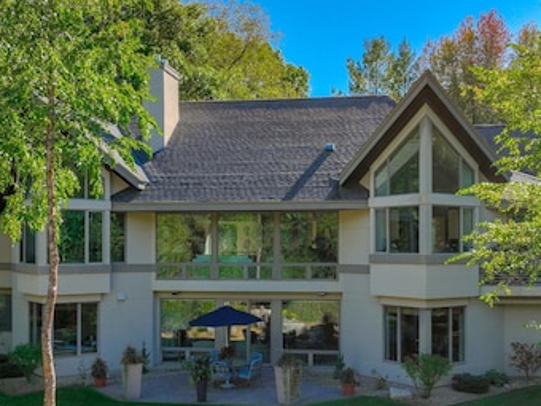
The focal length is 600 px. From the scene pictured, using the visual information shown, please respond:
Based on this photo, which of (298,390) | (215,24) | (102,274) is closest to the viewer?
(298,390)

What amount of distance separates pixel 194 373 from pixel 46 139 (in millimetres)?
7932

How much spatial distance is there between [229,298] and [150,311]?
2676 millimetres

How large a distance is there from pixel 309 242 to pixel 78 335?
7.83m

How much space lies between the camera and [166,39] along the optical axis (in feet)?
116

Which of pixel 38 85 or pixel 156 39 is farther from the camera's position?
pixel 156 39

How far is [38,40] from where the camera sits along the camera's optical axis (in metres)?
10.1

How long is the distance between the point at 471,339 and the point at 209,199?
917 cm

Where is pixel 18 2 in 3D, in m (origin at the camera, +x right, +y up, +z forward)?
(-4.08, 3.23, 10.11)

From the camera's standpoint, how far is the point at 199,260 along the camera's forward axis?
1994 cm

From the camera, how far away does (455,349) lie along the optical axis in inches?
686

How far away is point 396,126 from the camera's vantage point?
17.2 m

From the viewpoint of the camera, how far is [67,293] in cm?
1803

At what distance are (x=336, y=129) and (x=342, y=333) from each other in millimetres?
7488

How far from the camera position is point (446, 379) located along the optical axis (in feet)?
56.3

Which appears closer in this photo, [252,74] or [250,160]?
[250,160]

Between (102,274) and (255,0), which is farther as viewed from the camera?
(255,0)

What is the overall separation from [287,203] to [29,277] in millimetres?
8240

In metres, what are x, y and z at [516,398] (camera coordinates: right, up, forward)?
(6.67, -5.31, 15.72)

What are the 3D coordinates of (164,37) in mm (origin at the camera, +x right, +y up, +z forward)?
(-6061, 9448, 35460)

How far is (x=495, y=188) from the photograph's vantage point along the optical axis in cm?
1055

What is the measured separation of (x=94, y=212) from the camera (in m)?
18.8

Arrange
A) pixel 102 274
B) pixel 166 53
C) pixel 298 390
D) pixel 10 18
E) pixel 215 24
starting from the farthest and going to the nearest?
pixel 215 24, pixel 166 53, pixel 102 274, pixel 298 390, pixel 10 18
